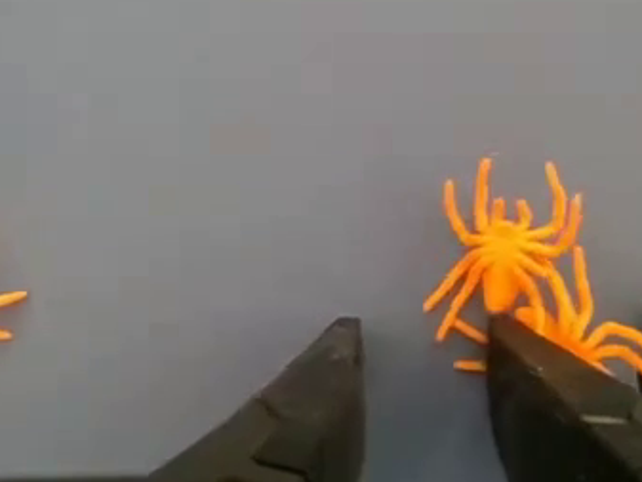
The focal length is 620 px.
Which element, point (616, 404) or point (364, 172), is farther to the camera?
point (364, 172)

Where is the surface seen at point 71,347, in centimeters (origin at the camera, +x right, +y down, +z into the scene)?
(-4.0, 1.7, 10.1)

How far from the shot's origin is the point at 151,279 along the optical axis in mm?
103

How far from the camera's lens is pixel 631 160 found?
0.110 m

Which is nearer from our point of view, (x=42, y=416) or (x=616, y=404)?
(x=616, y=404)

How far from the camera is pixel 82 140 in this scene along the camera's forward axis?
0.356ft

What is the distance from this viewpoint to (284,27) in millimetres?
114

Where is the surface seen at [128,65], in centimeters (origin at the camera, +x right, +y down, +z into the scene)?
(-3.4, -3.1, 11.2)

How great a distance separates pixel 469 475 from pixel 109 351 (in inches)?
2.41

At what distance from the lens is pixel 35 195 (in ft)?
0.348

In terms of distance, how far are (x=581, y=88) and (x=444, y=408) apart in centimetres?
6.4

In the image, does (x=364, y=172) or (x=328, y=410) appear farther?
(x=364, y=172)

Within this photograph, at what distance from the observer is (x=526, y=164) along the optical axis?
10.9cm

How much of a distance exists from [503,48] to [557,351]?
0.059 m

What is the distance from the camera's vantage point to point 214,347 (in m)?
0.101

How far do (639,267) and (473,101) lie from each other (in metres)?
0.042

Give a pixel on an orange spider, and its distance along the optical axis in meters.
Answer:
(511, 254), 0.103 meters

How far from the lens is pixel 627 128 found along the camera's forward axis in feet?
0.366
